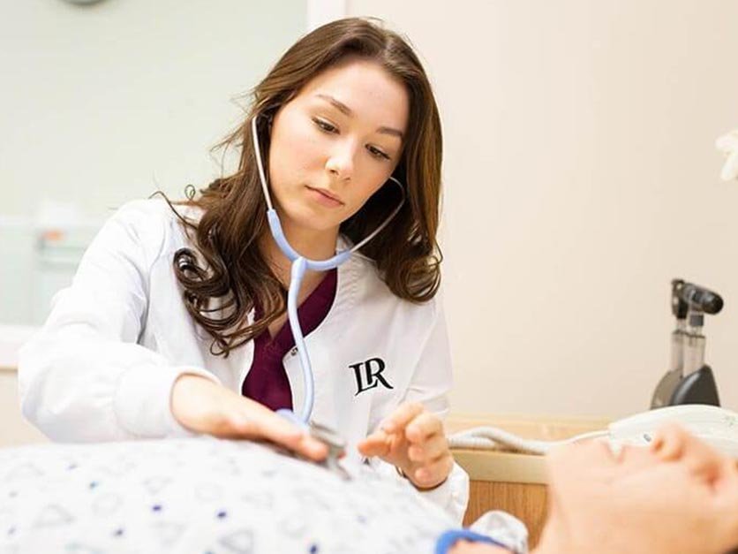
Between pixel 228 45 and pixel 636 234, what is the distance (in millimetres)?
1033

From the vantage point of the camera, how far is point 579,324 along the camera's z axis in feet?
6.68

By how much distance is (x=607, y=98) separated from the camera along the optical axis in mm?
2000

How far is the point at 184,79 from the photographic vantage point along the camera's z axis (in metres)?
2.32

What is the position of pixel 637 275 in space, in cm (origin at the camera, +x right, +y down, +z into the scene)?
(56, 0, 201)

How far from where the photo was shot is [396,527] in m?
0.80

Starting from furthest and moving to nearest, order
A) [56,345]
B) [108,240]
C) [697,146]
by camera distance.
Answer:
[697,146], [108,240], [56,345]

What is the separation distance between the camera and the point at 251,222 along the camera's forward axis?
1454mm

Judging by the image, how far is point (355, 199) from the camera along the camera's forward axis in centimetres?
143

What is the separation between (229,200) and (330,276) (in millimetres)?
208

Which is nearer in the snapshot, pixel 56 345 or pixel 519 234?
pixel 56 345

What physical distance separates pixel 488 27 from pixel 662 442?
4.45 ft

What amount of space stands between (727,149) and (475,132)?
555 millimetres

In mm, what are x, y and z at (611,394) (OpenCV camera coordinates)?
(510, 247, 2043)

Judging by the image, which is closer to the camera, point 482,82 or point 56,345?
point 56,345

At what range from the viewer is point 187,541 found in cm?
74

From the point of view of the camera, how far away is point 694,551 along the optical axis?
768 millimetres

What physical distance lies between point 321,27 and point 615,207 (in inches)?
32.3

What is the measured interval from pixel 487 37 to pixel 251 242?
2.74ft

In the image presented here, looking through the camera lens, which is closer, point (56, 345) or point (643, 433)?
point (56, 345)

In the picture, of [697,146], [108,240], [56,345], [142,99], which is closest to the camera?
[56,345]

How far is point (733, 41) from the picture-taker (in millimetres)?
1971

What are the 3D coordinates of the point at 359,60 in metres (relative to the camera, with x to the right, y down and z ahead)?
(-0.01, -0.32, 1.44)
